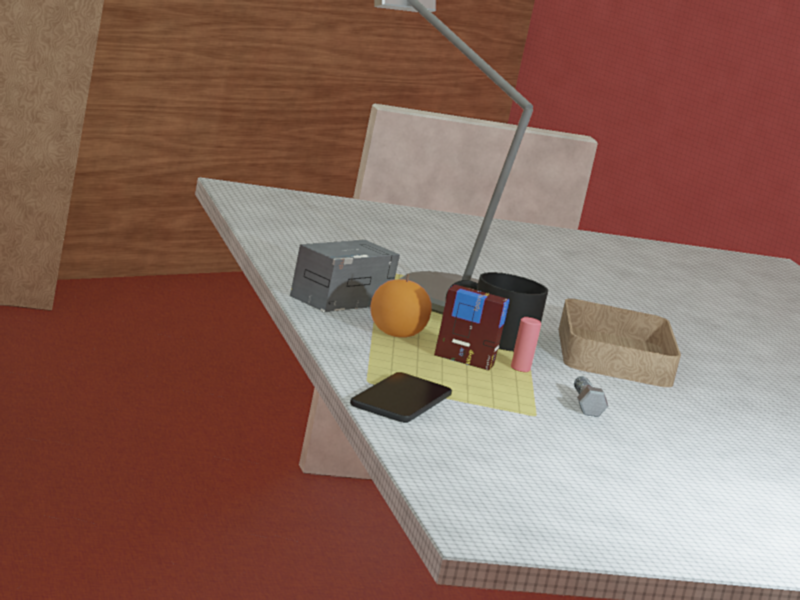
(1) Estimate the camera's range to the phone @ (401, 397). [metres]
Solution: 2.46
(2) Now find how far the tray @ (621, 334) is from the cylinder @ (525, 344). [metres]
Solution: 0.29
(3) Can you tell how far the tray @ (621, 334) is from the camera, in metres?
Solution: 2.92
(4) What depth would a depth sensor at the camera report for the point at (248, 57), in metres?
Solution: 5.48
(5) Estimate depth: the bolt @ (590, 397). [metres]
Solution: 2.55
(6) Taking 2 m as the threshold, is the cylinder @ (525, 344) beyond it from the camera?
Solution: Yep.
